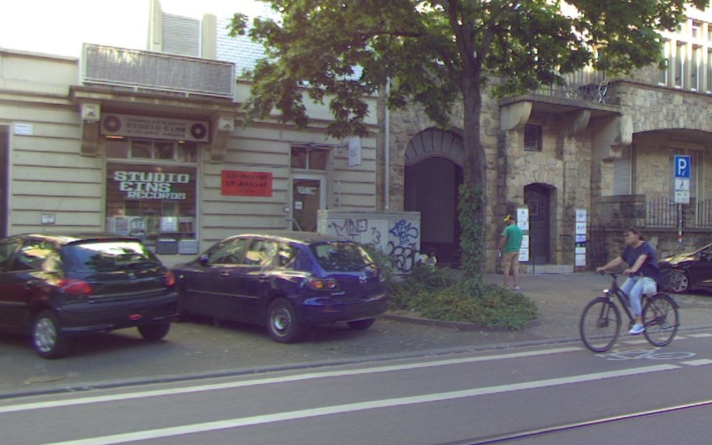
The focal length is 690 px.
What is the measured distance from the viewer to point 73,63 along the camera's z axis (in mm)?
15753

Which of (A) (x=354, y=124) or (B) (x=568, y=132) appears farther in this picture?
(B) (x=568, y=132)

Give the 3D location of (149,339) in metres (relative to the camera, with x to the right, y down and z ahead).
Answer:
(-2.66, 1.46, 9.47)

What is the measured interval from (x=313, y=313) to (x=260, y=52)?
6518mm

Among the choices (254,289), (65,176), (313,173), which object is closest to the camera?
(254,289)

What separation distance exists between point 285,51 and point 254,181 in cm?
649

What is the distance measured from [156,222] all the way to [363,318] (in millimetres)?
8005

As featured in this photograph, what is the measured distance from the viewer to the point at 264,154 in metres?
17.4

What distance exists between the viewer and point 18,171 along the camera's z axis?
15473 millimetres

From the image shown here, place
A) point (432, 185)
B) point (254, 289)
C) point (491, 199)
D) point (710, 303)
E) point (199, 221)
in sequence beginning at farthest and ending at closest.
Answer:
point (432, 185), point (491, 199), point (199, 221), point (710, 303), point (254, 289)

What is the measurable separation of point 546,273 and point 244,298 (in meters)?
10.3

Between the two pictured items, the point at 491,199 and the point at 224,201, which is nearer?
the point at 224,201

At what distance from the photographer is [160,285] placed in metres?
9.31

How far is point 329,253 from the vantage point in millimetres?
9922

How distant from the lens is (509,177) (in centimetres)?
1970

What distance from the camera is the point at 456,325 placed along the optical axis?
1055 centimetres

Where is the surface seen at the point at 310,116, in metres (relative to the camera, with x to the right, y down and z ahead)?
(-1.10, -2.59, 17.77)

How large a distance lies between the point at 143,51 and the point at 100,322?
810cm

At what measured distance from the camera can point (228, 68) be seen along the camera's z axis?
1597cm

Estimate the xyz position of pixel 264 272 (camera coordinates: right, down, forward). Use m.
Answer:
(-1.24, 0.67, 9.85)

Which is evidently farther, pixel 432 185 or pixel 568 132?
pixel 432 185

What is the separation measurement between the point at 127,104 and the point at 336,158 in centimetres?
505

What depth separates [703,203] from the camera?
2371cm
